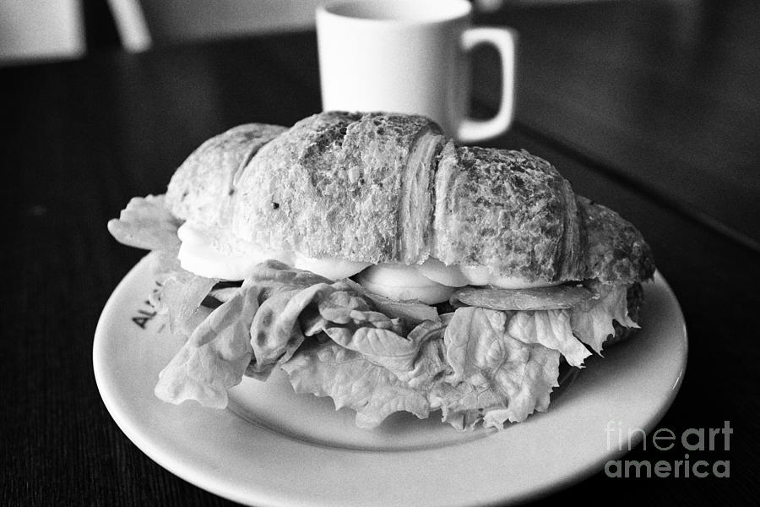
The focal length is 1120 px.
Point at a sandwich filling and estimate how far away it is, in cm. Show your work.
Pixel: (362, 331)
Edges: (151, 297), (632, 323)
Size in the image = sqrt((632 - 151)**2 + (323 - 297)**2) = 482 px
Real size ~ 16.3 cm
Distance from the camera = focal length * real size / size in the image = 1120 * 16.3 / 482 = 37.9 cm
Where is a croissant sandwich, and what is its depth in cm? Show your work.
Pixel: (382, 268)
Edges: (112, 234), (640, 293)
Size in the image = sqrt((640 - 112)**2 + (293 - 234)**2) = 531 px
Real size ~ 18.3 cm
Distance from the camera = focal length * real size / size in the image = 1120 * 18.3 / 531 = 38.6 cm
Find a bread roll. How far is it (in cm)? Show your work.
Pixel: (403, 199)
Edges: (183, 166), (643, 240)
Size in the image = sqrt((643 - 183)**2 + (240 - 166)**2) = 466 px
Real size ~ 16.1 cm
Distance from the camera = focal length * real size / size in the image = 1120 * 16.1 / 466 = 38.7 cm
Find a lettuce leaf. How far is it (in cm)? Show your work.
Pixel: (353, 384)
Edges: (290, 358), (429, 411)
Size in the image = sqrt((429 - 290)**2 + (411 - 358)**2) = 149 px
Real size ~ 5.0 cm
Distance from the camera = focal length * real size / size in the image = 1120 * 5.0 / 149 = 37.6 cm
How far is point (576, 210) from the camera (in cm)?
38.9
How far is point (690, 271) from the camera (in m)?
0.478
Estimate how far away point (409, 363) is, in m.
0.375
